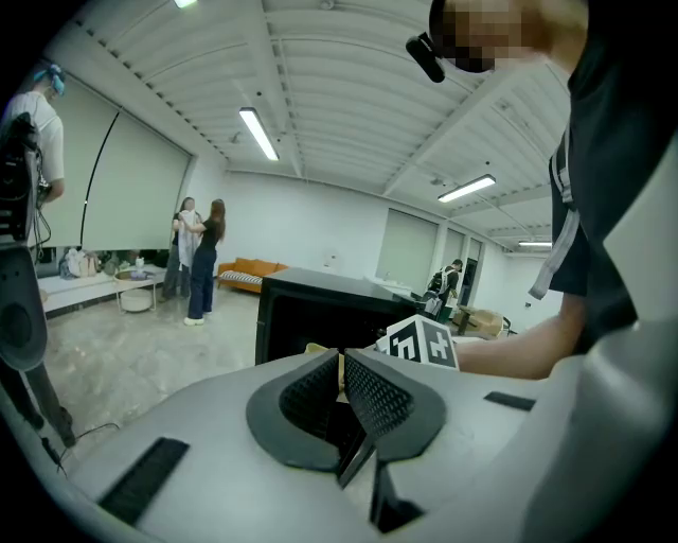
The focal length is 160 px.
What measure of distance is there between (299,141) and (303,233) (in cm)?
194.8

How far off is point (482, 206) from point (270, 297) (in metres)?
4.296

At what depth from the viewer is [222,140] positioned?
2265mm

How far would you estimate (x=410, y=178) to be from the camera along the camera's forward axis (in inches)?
112.73

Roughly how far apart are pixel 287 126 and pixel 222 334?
9.905 feet

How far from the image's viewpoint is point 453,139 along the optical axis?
5.000 feet

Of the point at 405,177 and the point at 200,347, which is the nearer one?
the point at 200,347

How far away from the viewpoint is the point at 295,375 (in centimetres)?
7.0

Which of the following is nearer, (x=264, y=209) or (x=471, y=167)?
(x=471, y=167)

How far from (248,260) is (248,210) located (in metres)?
1.260

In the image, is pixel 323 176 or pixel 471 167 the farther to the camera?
pixel 323 176

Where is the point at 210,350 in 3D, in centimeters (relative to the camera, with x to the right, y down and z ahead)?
(-133.1, 82.7, 128.2)

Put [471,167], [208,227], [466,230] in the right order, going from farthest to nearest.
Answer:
[466,230]
[471,167]
[208,227]

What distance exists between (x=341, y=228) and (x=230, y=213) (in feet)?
9.276

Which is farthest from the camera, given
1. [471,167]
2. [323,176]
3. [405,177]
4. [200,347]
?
[323,176]

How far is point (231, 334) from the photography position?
1.665m

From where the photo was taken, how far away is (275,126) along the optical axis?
6.323ft

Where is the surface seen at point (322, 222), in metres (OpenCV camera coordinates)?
(-0.407, -1.137, 3.684)

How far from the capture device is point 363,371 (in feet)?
0.275

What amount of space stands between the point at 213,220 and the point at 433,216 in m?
4.802

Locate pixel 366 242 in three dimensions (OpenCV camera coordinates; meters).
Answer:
(0.635, -0.677, 3.817)

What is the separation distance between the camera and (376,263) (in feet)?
12.759

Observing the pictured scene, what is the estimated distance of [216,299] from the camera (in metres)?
2.432
